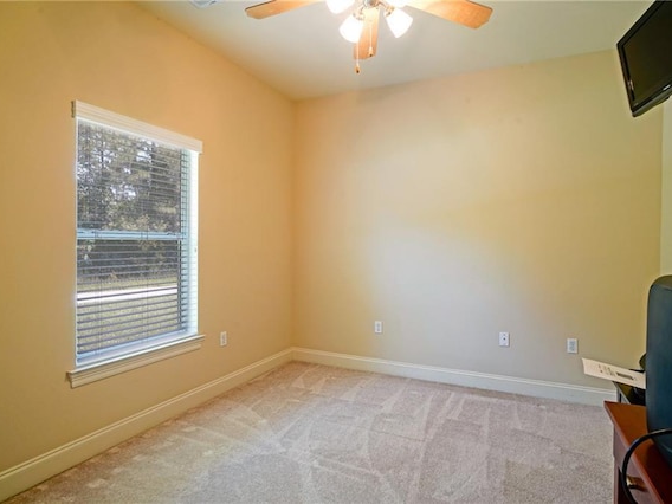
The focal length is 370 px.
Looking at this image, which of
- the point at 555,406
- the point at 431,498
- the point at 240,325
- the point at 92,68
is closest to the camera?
the point at 431,498

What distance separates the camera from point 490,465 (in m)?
2.02

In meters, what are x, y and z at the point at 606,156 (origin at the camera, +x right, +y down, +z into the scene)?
(2.08, -0.73, 2.75)

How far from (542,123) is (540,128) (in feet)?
0.13

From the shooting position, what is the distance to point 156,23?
2502 mm

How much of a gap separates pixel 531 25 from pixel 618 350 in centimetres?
245

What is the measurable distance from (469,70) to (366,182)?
1321mm

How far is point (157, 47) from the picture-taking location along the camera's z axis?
2.52 meters

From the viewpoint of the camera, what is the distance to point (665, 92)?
1755 mm

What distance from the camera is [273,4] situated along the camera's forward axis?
6.00ft

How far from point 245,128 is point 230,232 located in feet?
3.12

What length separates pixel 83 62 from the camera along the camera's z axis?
2.12m

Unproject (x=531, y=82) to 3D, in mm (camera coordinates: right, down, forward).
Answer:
(1618, -1402, 2975)

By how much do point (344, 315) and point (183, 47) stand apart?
2.65m

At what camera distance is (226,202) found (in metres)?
3.11

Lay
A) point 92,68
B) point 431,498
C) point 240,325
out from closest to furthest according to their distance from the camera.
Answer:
point 431,498
point 92,68
point 240,325

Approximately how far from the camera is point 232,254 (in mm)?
3181

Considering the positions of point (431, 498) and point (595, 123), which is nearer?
point (431, 498)

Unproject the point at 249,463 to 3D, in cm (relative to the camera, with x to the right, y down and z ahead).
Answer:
(-48, 118, 206)

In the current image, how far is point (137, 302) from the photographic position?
2506 mm

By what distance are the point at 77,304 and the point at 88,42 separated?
150 cm

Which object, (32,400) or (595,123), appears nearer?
(32,400)

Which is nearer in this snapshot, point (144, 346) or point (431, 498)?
point (431, 498)
